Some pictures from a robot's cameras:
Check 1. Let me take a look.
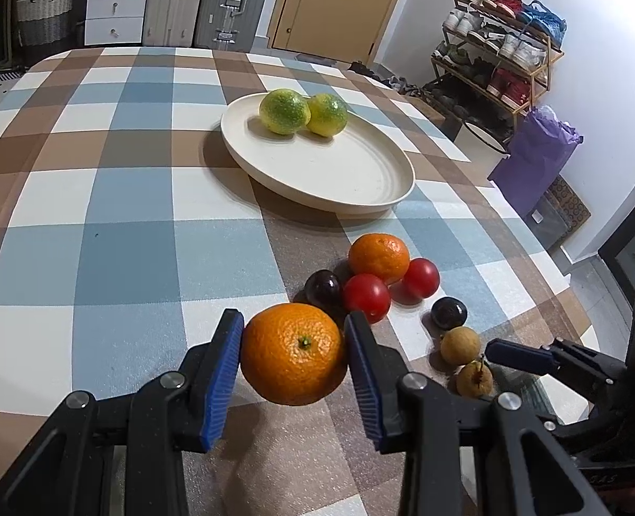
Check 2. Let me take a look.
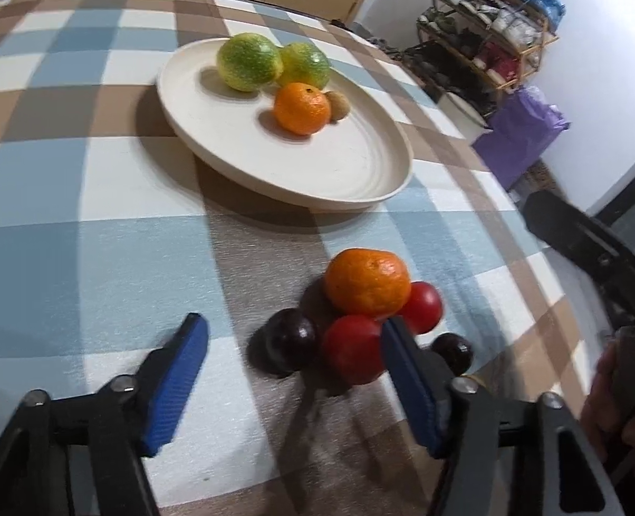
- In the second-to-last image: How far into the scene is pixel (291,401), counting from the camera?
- Depth: 0.108 m.
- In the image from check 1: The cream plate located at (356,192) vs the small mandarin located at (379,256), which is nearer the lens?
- The closer one is the small mandarin.
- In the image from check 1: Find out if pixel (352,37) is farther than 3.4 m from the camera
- No.
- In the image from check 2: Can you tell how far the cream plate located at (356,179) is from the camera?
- The depth is 0.253 m.
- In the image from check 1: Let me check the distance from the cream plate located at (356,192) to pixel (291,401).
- Somewhere around 0.256 m.
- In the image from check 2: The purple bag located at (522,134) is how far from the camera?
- Depth: 1.204 m.
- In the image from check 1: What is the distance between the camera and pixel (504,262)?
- About 0.356 m from the camera.
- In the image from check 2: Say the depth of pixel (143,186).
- About 0.168 m.
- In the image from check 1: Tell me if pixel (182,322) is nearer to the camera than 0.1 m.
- No.
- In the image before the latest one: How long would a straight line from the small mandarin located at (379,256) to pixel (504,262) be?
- The distance is about 0.227 m.
